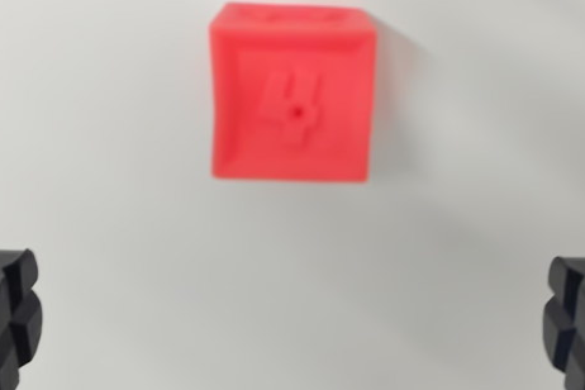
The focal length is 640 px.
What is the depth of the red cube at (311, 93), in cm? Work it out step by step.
Real size ≈ 5.1 cm
Edges: (215, 90), (373, 95)
Size in the image = √((373 - 215)² + (95 - 90)²) = 158 px
Distance from the camera = focal length · real size / size in the image = 640 · 5.1 / 158 = 20.7 cm
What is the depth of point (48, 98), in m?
0.255
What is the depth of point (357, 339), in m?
0.288
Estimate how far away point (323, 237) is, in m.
0.274
